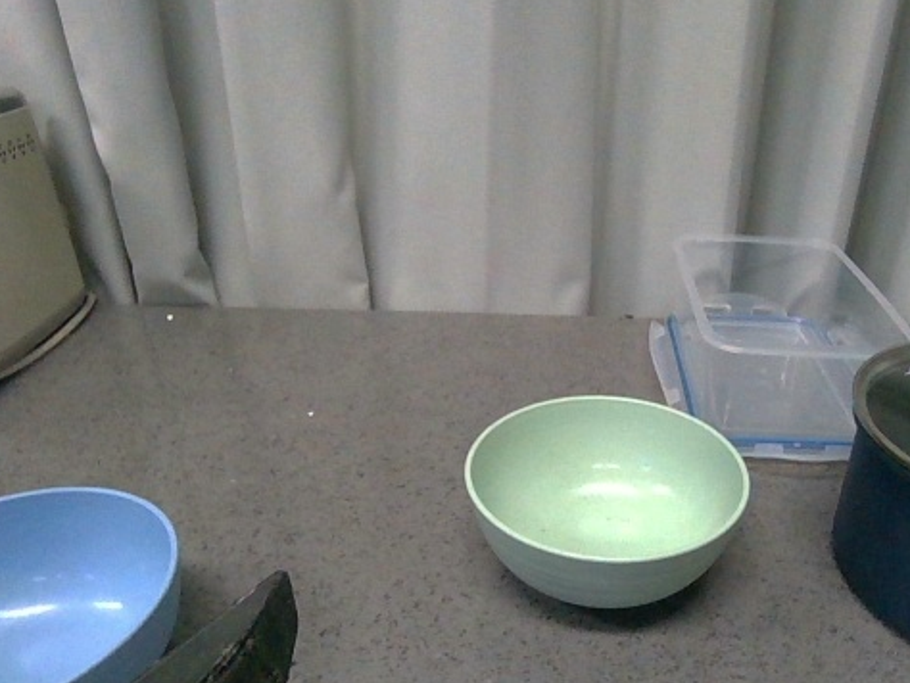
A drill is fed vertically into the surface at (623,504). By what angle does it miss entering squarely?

Roughly 32°

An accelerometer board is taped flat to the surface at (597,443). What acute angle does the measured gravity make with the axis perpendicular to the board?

Roughly 65°

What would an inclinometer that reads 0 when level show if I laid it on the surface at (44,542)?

Roughly 72°

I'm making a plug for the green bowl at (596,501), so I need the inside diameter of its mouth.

Roughly 132 millimetres

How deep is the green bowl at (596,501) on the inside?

Roughly 56 millimetres

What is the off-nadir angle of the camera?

Roughly 66°

